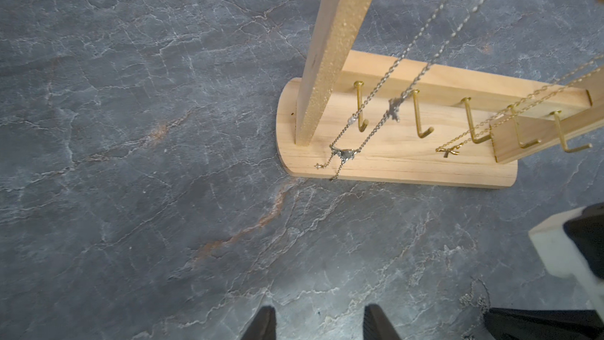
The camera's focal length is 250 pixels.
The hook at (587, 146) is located 27 centimeters from the end effector's fingertips.
